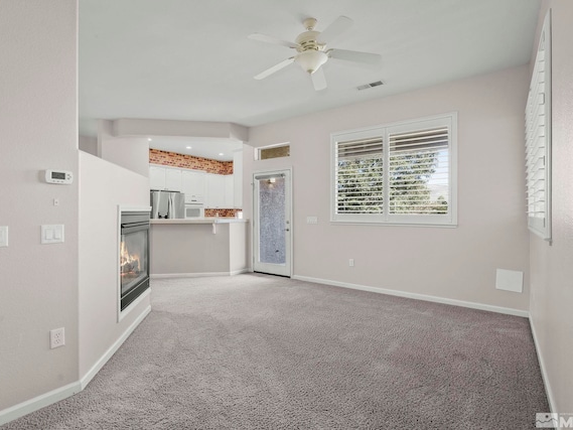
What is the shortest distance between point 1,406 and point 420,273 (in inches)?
171

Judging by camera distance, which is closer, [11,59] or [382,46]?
[11,59]

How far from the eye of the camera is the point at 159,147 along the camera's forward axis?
25.6 feet

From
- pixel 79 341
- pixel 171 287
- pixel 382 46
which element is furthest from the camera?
pixel 171 287

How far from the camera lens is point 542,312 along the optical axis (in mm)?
2611

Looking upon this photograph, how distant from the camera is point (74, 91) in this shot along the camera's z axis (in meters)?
2.14

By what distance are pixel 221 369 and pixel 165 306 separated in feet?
6.34

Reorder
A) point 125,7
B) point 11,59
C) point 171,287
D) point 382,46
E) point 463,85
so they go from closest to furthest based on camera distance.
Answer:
1. point 11,59
2. point 125,7
3. point 382,46
4. point 463,85
5. point 171,287

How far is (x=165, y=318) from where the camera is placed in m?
3.63

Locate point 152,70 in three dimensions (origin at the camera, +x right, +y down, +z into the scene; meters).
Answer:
(-1.57, -1.68, 3.83)

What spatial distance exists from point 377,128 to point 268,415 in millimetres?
4068

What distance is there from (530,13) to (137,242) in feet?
13.8

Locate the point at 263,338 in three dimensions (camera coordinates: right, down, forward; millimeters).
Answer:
(-219, 1151, 3078)

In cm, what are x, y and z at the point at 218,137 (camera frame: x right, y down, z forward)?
(-126, -141, 601)

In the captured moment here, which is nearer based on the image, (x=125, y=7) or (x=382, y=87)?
(x=125, y=7)

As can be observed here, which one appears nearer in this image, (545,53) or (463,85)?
(545,53)

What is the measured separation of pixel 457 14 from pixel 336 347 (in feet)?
9.78

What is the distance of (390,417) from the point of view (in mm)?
1911

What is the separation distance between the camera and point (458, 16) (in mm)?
2839

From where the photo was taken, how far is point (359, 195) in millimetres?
5086

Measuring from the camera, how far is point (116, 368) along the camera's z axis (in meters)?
2.47

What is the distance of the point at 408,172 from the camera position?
180 inches

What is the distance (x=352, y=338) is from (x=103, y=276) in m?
2.23
